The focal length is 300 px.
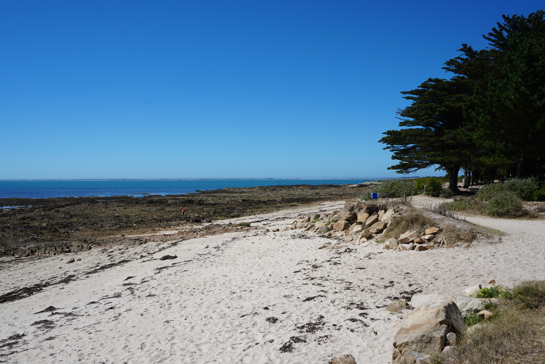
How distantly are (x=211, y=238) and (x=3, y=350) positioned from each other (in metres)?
10.4

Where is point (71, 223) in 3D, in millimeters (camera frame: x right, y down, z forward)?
(-16062, 3324, 23859)

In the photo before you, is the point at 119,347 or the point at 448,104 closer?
the point at 119,347

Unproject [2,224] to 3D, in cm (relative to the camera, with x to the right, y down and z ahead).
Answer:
(-2110, 334, 2338)

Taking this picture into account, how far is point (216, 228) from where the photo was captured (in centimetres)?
1958

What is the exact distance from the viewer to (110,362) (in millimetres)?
5000

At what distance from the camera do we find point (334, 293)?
710cm

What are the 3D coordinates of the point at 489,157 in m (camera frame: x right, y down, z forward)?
(15.89, -1.79, 21.95)

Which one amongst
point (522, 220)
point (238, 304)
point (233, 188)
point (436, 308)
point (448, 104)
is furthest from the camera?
point (233, 188)

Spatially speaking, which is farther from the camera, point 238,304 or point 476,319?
point 238,304

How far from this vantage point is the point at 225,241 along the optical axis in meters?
14.6

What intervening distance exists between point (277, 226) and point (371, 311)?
12.1m

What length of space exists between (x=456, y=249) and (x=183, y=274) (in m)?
8.47

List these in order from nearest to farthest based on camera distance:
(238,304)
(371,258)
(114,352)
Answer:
(114,352) → (238,304) → (371,258)

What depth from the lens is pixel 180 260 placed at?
11.6 m

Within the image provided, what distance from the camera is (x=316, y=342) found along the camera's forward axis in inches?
200

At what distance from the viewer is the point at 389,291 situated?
692 cm

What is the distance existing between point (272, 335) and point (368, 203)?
10500mm

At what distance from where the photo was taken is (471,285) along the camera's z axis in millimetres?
6547

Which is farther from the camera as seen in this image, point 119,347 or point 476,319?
point 119,347

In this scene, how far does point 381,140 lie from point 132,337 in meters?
27.3

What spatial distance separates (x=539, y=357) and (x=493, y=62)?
2704 centimetres

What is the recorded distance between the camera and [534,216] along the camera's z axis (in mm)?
13594
